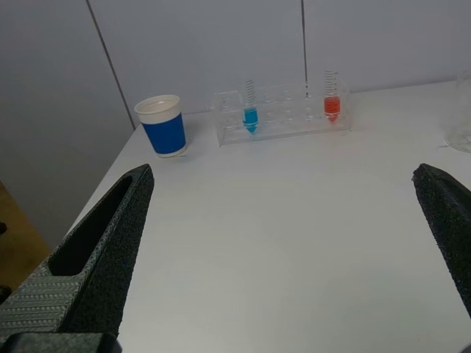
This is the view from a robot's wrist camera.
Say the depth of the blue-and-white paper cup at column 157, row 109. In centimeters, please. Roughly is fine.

61 centimeters.

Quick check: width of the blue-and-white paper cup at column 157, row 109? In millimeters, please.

66 millimeters.

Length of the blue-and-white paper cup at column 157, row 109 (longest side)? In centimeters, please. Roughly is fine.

12 centimeters.

